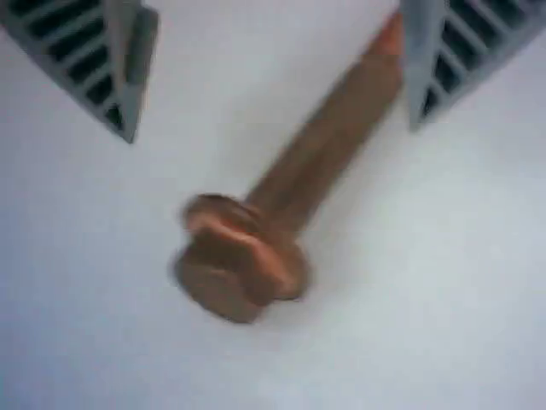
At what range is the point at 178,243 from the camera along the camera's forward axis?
0.184 m

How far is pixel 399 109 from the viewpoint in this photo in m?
0.158

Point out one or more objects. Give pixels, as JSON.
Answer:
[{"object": "white sheet", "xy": [444, 299]}, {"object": "copper-coloured flanged bolt", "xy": [281, 214]}]

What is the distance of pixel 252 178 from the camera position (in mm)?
170

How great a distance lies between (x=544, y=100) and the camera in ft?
0.518

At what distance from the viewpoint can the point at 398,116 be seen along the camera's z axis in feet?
0.523
